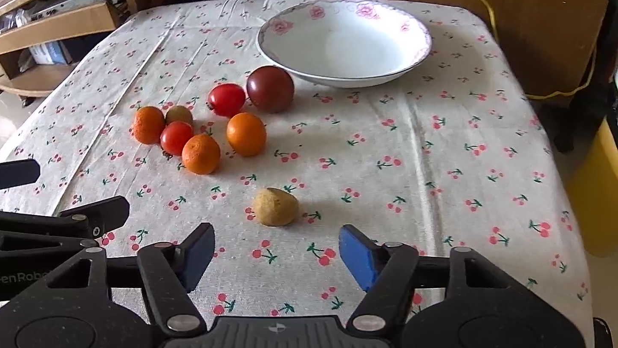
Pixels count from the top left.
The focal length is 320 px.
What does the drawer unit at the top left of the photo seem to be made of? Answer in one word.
Wood
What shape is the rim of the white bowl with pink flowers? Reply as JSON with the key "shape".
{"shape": "round"}
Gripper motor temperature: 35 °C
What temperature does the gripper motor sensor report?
The gripper motor sensor reports 35 °C.
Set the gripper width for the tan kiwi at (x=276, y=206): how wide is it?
About 3.0 centimetres.
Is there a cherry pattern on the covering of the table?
Yes, there is.
